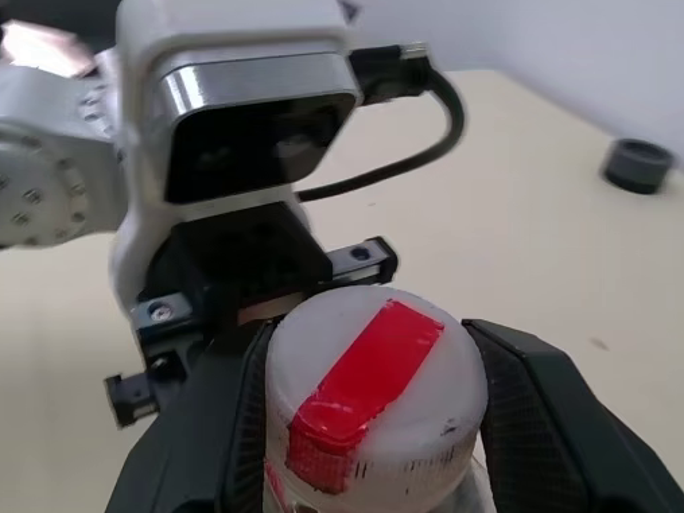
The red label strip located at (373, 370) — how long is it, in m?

0.03 m

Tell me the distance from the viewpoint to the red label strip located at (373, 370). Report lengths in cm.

8 cm

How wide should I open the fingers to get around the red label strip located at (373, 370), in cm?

1 cm

